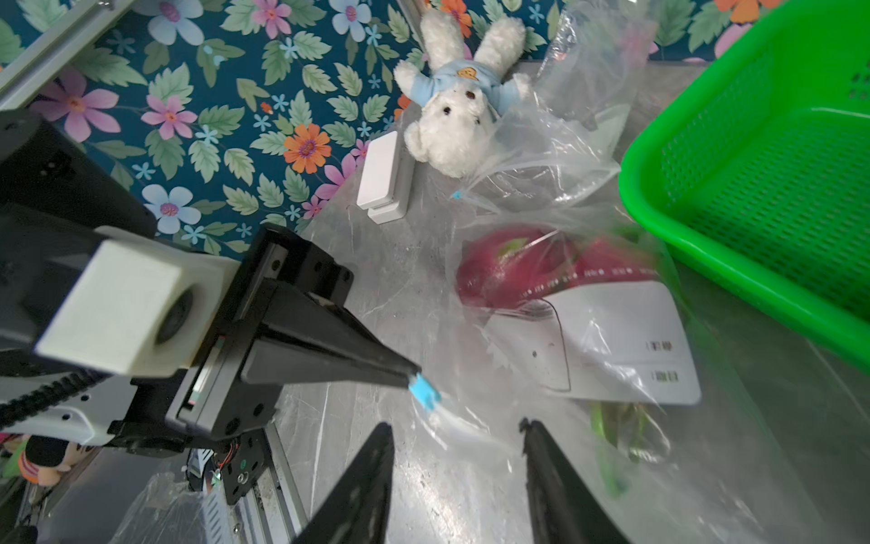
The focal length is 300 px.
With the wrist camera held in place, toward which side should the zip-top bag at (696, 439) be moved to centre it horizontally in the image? left
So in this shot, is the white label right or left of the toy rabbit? right
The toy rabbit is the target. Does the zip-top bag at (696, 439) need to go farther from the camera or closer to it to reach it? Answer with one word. farther
